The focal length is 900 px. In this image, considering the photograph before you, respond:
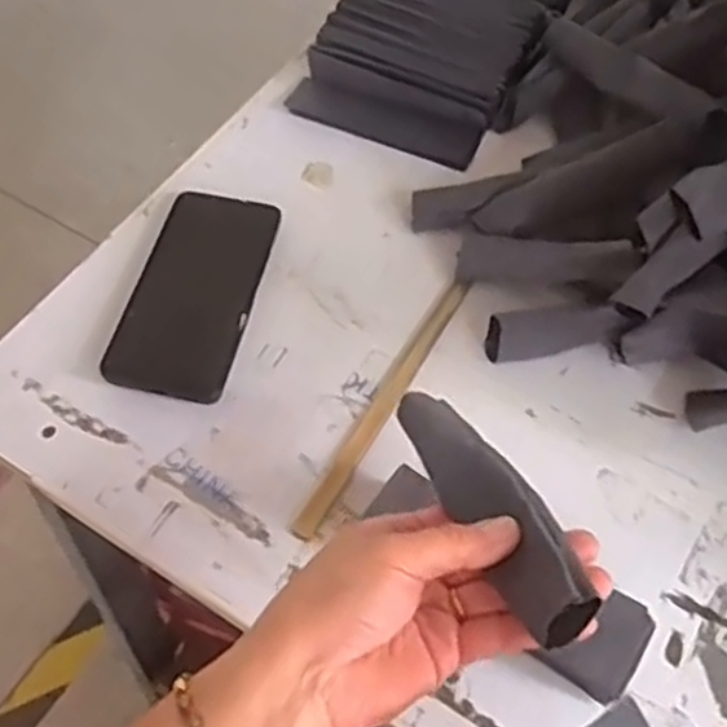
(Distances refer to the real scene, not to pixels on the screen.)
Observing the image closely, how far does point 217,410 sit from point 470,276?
0.636ft

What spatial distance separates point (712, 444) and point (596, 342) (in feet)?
0.304

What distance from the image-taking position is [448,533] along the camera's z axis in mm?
397

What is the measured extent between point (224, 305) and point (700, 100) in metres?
0.349

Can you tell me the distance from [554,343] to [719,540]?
0.149 metres

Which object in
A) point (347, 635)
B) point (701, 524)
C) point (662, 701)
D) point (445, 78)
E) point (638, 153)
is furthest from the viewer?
point (445, 78)

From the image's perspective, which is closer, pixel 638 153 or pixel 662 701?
pixel 662 701

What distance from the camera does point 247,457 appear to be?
54.8 centimetres

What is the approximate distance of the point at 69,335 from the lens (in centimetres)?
59.3

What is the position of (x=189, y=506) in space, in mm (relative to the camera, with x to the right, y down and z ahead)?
(-101, 82, 531)

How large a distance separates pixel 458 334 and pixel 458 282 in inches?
1.60

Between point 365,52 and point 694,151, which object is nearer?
point 694,151

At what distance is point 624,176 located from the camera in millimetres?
601

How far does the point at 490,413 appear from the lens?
1.874 ft

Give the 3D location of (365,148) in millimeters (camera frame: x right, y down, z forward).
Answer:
(2, -169, 691)

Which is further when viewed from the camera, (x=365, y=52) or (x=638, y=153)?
(x=365, y=52)

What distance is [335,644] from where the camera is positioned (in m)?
0.365

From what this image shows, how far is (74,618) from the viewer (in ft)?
4.223

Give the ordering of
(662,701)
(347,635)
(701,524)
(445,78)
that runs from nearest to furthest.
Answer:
(347,635)
(662,701)
(701,524)
(445,78)

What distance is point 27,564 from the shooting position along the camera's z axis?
130.2 centimetres

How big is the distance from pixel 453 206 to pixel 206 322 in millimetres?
194

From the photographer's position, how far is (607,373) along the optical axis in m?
0.591

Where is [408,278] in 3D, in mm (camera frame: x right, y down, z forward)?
(31, -60, 625)
